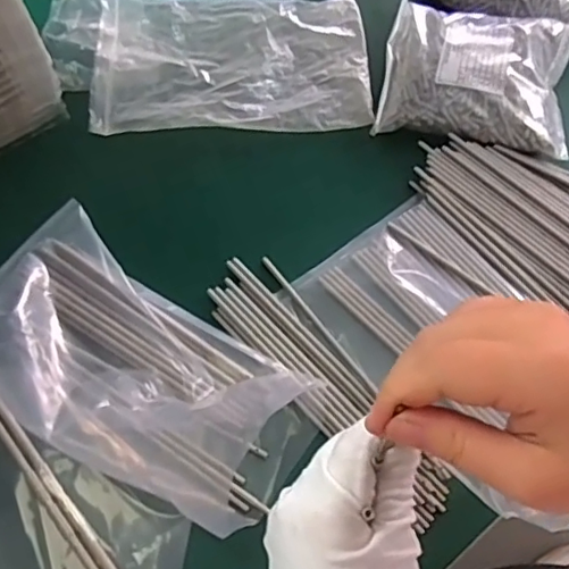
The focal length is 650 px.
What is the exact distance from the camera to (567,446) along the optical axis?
0.22m

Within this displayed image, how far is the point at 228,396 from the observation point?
53.8cm

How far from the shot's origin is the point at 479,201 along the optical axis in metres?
0.62

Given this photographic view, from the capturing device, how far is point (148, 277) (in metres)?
0.64

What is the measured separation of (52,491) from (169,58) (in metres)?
0.45

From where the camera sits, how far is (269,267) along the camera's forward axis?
0.60m

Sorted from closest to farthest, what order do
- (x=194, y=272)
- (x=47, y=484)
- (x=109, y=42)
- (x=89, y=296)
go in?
(x=47, y=484) < (x=89, y=296) < (x=194, y=272) < (x=109, y=42)

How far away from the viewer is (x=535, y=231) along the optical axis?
600mm

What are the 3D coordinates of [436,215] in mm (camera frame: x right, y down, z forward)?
(145, -66, 617)

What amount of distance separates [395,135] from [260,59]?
0.561 feet

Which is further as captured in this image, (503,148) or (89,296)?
(503,148)

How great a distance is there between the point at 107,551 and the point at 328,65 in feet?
1.72

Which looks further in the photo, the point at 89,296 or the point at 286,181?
the point at 286,181

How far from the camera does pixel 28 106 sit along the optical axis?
63.7cm

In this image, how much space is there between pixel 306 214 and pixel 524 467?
0.45m

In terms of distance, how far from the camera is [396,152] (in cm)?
65.7

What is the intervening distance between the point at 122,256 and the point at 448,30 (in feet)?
1.35

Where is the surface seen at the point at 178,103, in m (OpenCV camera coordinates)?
(-0.109, -0.186, 0.675)

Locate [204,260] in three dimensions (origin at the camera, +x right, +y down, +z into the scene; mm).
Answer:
(-78, -24, 644)

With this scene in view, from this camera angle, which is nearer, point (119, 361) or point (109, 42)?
point (119, 361)

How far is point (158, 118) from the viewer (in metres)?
0.67

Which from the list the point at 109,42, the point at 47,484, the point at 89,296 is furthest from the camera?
the point at 109,42

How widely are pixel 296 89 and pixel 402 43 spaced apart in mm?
123
